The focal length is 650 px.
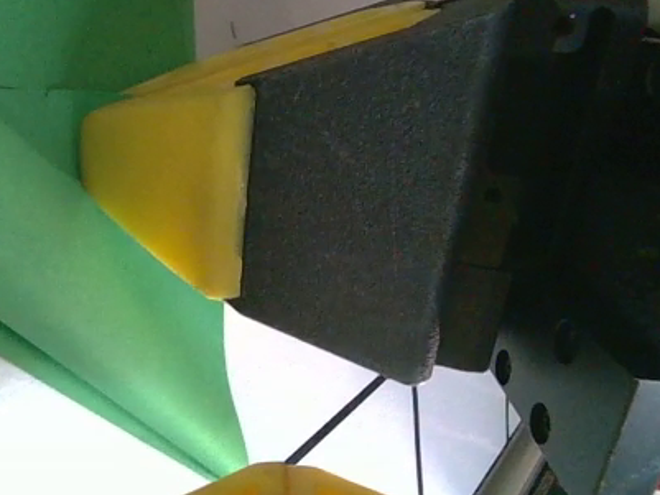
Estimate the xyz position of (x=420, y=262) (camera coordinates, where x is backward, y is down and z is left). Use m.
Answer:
(-0.101, 0.002, -0.014)

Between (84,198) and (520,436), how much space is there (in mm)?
306

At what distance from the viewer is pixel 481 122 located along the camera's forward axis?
9.4 centimetres

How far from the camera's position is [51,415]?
0.114m

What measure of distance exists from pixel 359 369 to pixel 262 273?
0.114m

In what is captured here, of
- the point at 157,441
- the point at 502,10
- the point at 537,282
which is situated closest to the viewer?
the point at 502,10

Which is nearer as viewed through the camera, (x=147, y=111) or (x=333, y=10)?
(x=147, y=111)

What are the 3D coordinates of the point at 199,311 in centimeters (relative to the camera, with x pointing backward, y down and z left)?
(-14.4, 1.4, 2.9)

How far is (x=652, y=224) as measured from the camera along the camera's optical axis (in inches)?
3.48

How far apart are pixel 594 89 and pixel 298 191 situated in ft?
0.148

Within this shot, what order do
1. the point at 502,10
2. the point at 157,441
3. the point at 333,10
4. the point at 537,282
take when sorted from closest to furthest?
the point at 502,10 → the point at 537,282 → the point at 157,441 → the point at 333,10

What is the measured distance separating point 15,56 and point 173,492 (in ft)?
0.315

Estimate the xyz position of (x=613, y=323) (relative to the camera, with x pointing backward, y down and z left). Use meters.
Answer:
(-0.097, 0.011, -0.040)

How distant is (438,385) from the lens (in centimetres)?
26.3

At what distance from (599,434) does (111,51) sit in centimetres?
10.3

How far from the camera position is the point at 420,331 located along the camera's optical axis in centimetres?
10.6

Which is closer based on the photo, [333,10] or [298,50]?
[298,50]

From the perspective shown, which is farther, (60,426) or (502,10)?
(60,426)

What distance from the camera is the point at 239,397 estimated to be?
6.22 inches

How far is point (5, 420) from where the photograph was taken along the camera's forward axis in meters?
0.106

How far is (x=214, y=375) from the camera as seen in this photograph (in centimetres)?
14.9

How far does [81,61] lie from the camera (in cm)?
11.3

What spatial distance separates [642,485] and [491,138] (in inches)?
2.14
